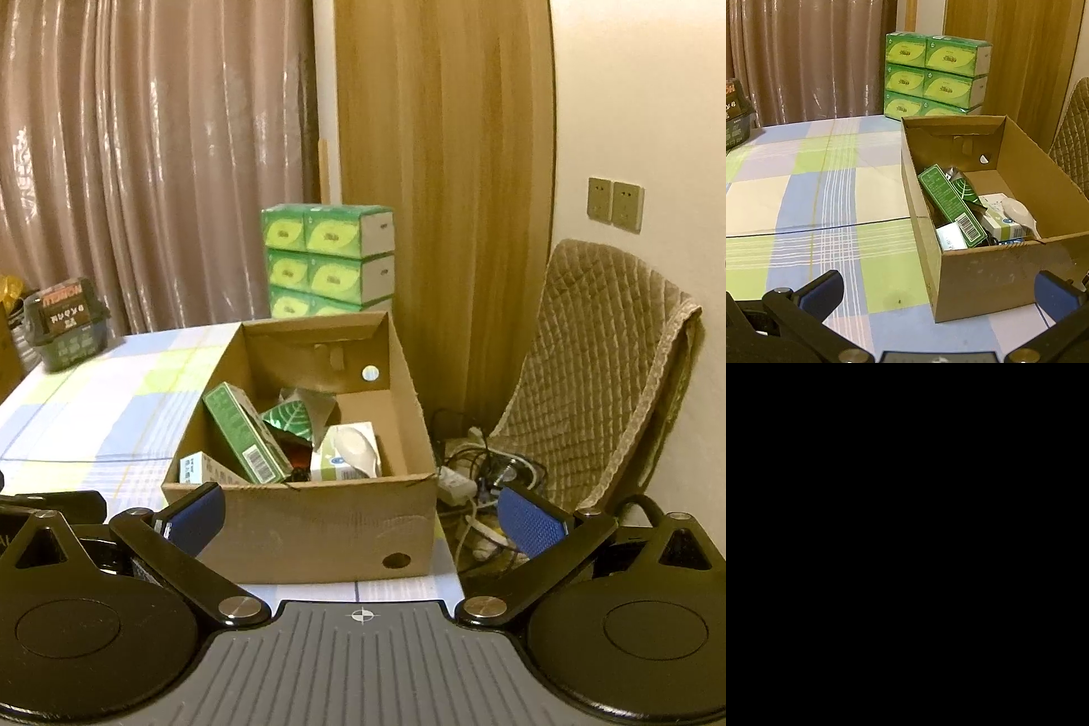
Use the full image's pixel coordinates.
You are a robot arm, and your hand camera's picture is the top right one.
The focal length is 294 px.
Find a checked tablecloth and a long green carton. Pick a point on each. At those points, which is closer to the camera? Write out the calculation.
Checked tablecloth: pixel (769, 203), depth: about 47.4 cm
Long green carton: pixel (951, 203), depth: about 35.9 cm
Compare the depths: 35.9 < 47.4
Answer: long green carton
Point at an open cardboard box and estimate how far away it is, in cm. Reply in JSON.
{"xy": [996, 266], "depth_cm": 28.3}
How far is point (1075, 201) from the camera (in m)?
0.36
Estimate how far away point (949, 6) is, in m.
0.67
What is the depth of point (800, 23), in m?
1.18
